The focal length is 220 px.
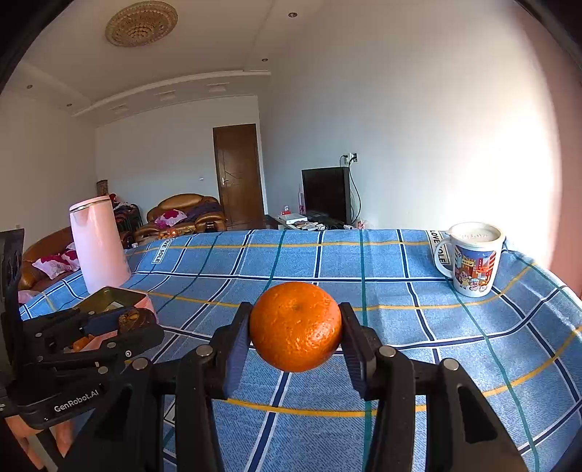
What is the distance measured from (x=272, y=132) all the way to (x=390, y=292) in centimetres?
370.6

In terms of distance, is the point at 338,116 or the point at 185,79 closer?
the point at 338,116

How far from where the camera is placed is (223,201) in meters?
4.243

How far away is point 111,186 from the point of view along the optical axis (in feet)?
10.332

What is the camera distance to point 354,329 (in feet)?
0.301

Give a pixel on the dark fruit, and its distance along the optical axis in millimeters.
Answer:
(136,320), 137 millimeters

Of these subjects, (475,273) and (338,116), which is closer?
(475,273)

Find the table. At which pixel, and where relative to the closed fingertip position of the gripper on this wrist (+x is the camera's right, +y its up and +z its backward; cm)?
(400, 261), offset (18.5, 1.6, -23.0)

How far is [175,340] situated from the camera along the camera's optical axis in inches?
9.59

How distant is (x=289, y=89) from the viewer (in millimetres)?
2397

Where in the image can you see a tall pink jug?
[98, 243]

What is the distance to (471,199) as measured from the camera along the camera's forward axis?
2.638 feet

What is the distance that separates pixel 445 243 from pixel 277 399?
1.230 feet

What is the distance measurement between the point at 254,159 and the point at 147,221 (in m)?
2.420

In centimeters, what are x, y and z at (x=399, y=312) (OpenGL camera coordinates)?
(13.8, -8.1, -26.1)

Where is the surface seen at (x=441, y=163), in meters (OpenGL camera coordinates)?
(0.771, 0.454, -0.913)

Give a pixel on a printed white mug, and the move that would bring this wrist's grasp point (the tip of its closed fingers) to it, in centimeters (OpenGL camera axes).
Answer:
[473, 260], offset (25.1, 2.3, -11.0)

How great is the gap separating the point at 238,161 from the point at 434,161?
153.76 inches

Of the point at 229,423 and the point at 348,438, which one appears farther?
the point at 229,423

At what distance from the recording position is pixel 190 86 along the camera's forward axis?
2722 millimetres

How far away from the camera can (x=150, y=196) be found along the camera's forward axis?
354.8 cm

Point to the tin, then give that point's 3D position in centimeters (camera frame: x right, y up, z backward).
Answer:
(108, 296), at (-34.5, -8.6, -30.5)
